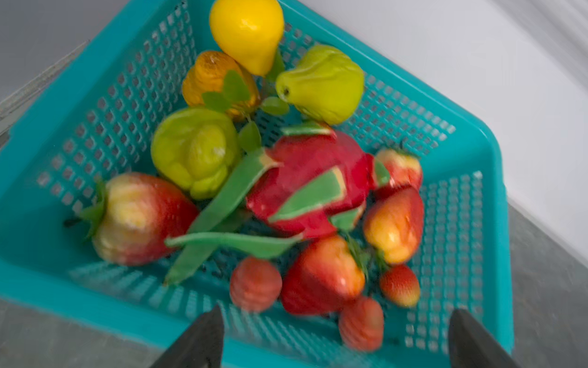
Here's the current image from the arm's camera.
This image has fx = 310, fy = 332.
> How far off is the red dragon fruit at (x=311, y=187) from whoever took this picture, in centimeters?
About 23.5 centimeters
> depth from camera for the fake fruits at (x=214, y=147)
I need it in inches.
About 9.5 inches
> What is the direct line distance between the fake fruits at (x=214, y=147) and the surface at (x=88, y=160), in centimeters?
About 7.8 centimeters
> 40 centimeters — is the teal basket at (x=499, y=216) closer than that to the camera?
Yes
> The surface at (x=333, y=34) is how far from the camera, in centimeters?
About 28.1 centimeters
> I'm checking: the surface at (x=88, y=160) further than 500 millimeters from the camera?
No
